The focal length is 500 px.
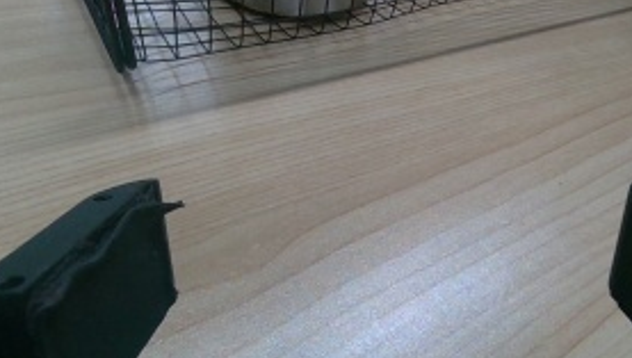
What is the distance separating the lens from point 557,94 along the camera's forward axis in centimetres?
22.8

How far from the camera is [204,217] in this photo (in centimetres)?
16.3

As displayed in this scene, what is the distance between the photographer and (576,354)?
140 millimetres

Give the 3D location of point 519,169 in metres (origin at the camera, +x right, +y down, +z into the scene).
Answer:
(0.081, -0.004, 0.192)

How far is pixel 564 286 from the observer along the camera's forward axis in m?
0.156

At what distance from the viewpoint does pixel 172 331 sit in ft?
0.448

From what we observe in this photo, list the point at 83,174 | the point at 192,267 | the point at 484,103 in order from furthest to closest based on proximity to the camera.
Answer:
the point at 484,103, the point at 83,174, the point at 192,267

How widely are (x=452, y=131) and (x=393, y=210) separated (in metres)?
0.053

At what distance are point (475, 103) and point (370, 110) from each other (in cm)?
5.0

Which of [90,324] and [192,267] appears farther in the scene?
[192,267]

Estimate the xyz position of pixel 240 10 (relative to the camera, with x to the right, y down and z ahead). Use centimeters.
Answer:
(-3.5, -8.1, 24.7)

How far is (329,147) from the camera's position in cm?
19.1

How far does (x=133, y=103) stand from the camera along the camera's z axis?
197mm

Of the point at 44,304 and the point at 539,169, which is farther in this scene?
the point at 539,169

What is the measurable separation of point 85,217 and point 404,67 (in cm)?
17.8

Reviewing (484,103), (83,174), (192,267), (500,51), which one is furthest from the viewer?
(500,51)

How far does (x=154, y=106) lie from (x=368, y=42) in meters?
0.105

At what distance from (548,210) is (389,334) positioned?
0.083 metres

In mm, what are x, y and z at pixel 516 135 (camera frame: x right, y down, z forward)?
(86, -19, 206)

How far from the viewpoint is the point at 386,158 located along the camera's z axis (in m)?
0.189

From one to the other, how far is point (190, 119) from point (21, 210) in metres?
0.064

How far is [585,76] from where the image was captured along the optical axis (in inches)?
9.53

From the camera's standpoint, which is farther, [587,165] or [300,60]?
[300,60]
